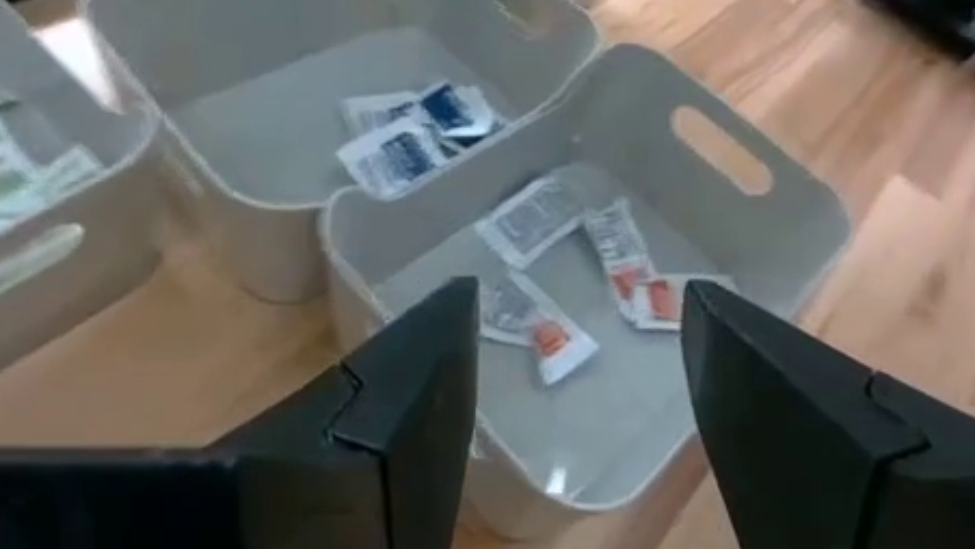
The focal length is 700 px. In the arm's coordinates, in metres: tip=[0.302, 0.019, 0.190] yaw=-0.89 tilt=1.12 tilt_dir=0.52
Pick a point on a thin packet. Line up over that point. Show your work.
Thin packet: at (537, 215)
Going straight down, the gripper lands: below the picture
Error right in the picture ≈ 0.052 m
Error up in the picture ≈ 0.171 m
Picture right, in the arm's axes = (cos(yaw), sin(yaw)) = (cos(-0.89), sin(-0.89)) = (0.629, -0.777)
Picture up, in the arm's axes = (-sin(yaw), cos(yaw)) = (0.777, 0.629)
Move = error right × picture right + error up × picture up = 0.052 × (0.629, -0.777) + 0.171 × (0.777, 0.629) = (0.166, 0.067) m
Goal = tip + move = (0.302, 0.019) + (0.166, 0.067) = (0.468, 0.086) m
Length of the move = √(0.166² + 0.067²) = 0.179 m
Lined up already (within 0.02 m)? 0.179 ≥ 0.02, so no
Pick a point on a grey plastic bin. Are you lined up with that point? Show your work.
Grey plastic bin: at (580, 439)
Going straight down, the gripper lands: below the picture
Error right in the picture ≈ 0.074 m
Error up in the picture ≈ 0.062 m
Picture right, in the arm's axes = (cos(yaw), sin(yaw)) = (cos(-0.89), sin(-0.89)) = (0.629, -0.777)
Picture up, in the arm's axes = (-sin(yaw), cos(yaw)) = (0.777, 0.629)
Move = error right × picture right + error up × picture up = 0.074 × (0.629, -0.777) + 0.062 × (0.777, 0.629) = (0.095, -0.019) m
Goal = tip + move = (0.302, 0.019) + (0.095, -0.019) = (0.397, 0.000) m
Length of the move = √(0.095² + (-0.019)²) = 0.097 m
Lined up (within 0.02 m)? 0.097 ≥ 0.02, so no
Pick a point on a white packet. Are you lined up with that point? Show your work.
White packet: at (392, 154)
Going straight down, the gripper lands: below the picture
Error right in the picture ≈ -0.023 m
Error up in the picture ≈ 0.186 m
Picture right, in the arm's axes = (cos(yaw), sin(yaw)) = (cos(-0.89), sin(-0.89)) = (0.629, -0.777)
Picture up, in the arm's axes = (-sin(yaw), cos(yaw)) = (0.777, 0.629)
Move = error right × picture right + error up × picture up = -0.023 × (0.629, -0.777) + 0.186 × (0.777, 0.629) = (0.130, 0.135) m
Goal = tip + move = (0.302, 0.019) + (0.130, 0.135) = (0.432, 0.154) m
Length of the move = √(0.130² + 0.135²) = 0.187 m
Lined up (within 0.02 m)? 0.187 ≥ 0.02, so no
